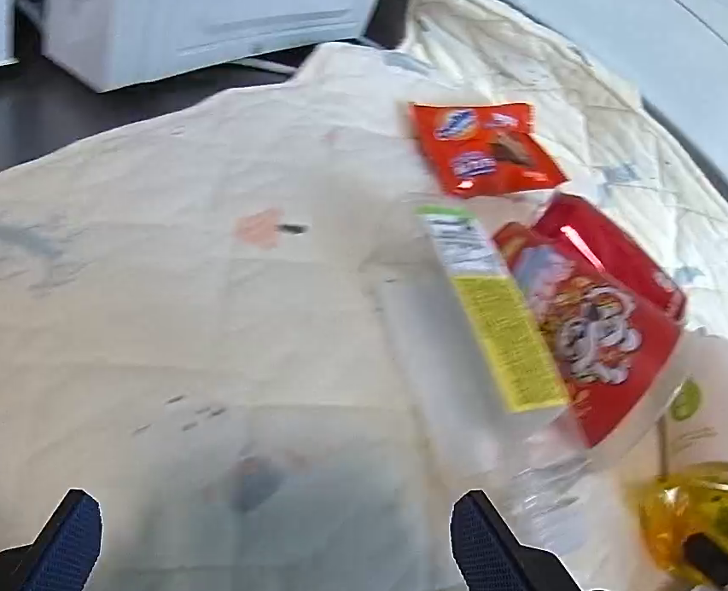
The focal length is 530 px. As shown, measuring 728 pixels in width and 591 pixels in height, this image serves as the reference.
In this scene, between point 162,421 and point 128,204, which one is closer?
point 162,421

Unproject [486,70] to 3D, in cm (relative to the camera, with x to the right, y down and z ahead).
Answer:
(12.2, -21.4, 45.9)

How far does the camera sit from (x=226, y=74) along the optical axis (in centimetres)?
36.0

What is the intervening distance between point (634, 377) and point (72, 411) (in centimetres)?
22.6

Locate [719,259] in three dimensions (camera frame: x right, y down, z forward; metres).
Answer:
(0.349, -0.045, 0.428)

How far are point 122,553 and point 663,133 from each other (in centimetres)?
47.9

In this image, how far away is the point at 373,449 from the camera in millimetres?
202

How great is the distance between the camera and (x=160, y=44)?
0.922 feet

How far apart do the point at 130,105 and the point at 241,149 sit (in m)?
0.080

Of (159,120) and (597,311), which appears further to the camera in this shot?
(159,120)

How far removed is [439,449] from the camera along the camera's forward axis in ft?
0.710

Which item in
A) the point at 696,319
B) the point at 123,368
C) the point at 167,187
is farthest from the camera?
the point at 696,319

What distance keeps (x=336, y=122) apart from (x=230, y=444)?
0.826 feet

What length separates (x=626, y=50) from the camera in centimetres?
42.2

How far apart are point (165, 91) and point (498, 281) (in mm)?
245

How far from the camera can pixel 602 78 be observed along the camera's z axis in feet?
1.270

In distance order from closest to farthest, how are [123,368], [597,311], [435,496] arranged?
[123,368] < [435,496] < [597,311]

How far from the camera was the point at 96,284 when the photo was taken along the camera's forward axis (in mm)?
196

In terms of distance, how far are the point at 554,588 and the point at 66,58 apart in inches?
14.14

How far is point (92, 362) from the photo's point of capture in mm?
174

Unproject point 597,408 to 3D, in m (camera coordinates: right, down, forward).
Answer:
(0.106, 0.047, 0.215)

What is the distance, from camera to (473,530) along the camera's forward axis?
0.101m
